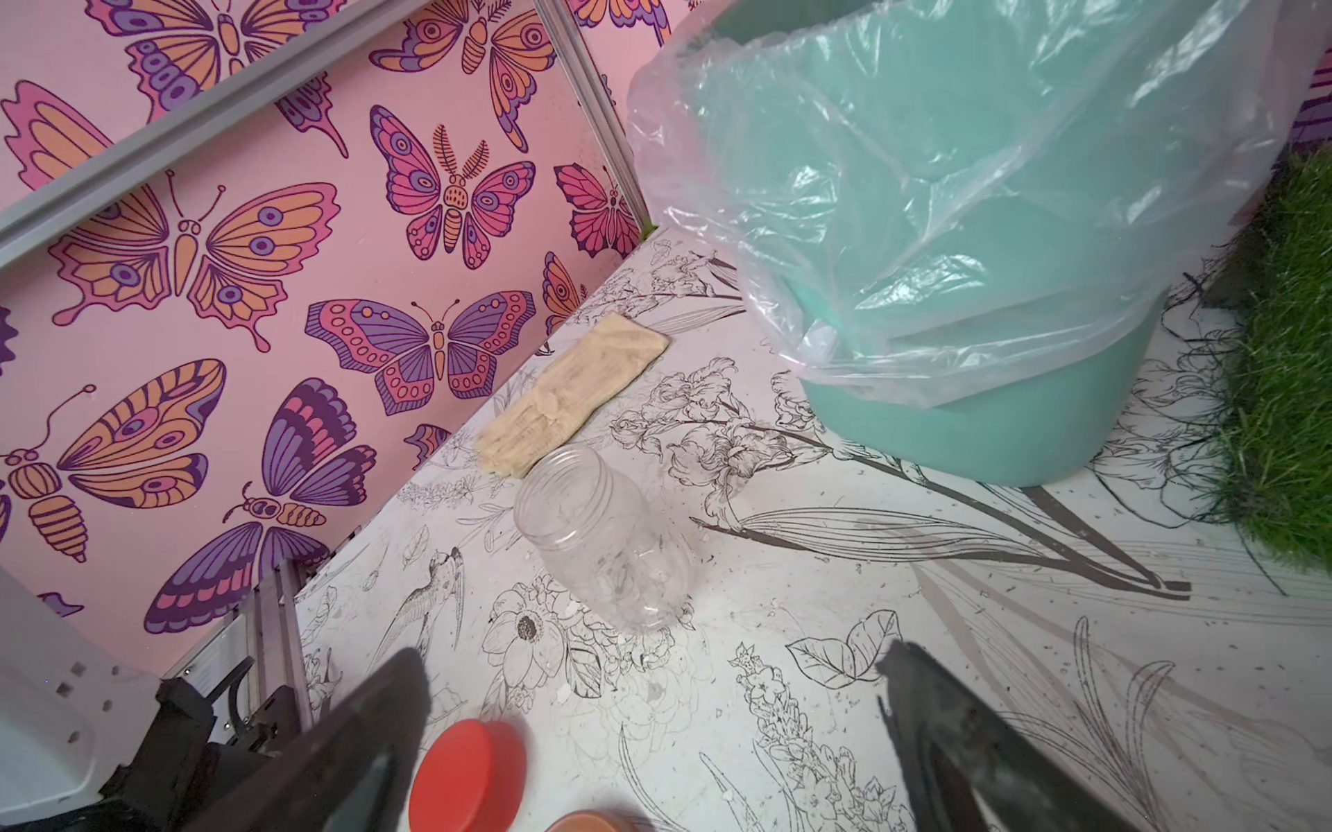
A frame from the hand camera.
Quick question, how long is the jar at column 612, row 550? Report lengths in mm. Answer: 136mm
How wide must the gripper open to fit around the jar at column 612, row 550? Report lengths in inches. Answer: 2.6in
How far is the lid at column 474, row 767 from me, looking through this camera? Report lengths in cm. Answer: 29.6cm
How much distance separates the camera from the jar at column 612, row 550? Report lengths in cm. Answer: 27.4cm
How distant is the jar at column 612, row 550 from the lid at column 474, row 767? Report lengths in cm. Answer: 16.3cm
